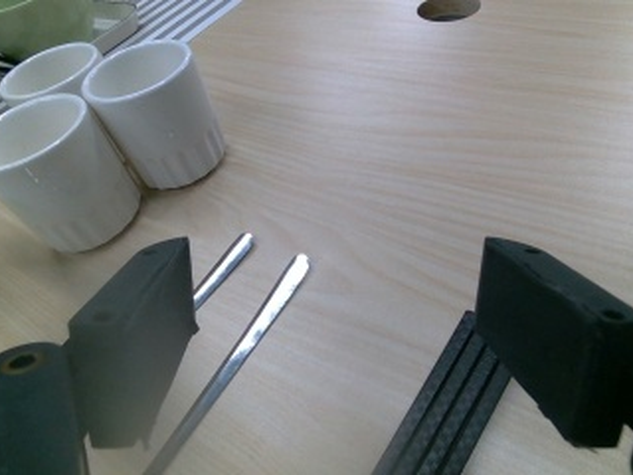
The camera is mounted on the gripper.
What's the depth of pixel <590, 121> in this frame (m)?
It's 0.241 m away.
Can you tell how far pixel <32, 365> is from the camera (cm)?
I'd say 6.0 cm.
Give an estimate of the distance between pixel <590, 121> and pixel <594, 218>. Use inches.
2.9 in or so.
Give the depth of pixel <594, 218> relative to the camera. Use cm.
The camera is 20.0 cm from pixel <594, 218>.
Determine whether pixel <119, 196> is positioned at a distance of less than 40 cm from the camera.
Yes.
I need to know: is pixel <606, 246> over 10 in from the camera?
No.
